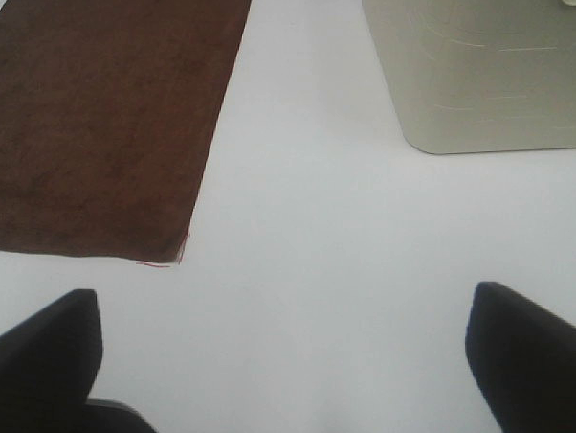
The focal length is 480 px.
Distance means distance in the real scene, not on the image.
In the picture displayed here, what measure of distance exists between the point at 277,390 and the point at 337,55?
0.393 meters

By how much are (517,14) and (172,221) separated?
0.309 metres

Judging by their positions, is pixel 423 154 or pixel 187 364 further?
pixel 423 154

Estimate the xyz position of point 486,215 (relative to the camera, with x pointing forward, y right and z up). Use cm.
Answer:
(42.6, 17.4, 0.2)

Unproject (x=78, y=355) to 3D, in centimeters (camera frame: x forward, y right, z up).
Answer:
(10.8, -4.6, -3.1)

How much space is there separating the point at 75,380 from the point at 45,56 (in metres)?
0.552

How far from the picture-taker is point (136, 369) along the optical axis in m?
0.343

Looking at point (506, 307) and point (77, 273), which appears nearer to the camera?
point (506, 307)

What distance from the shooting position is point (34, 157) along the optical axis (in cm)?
46.1

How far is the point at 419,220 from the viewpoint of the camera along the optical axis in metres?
0.422

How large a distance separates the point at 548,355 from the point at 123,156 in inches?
17.14

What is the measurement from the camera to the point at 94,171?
0.451 meters

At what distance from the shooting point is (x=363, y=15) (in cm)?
61.7

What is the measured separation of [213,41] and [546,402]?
564 mm

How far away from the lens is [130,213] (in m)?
0.424

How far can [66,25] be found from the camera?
23.22 inches

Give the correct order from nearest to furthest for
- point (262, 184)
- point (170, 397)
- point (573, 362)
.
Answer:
point (573, 362) → point (170, 397) → point (262, 184)

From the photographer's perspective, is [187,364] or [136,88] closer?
[187,364]

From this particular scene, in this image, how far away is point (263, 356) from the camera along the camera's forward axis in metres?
0.349

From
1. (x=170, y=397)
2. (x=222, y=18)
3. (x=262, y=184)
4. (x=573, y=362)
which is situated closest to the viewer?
(x=573, y=362)

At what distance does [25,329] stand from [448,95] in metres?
0.374

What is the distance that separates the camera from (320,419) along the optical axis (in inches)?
12.80

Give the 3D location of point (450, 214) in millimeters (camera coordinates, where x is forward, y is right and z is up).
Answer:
(426, 143, 2)
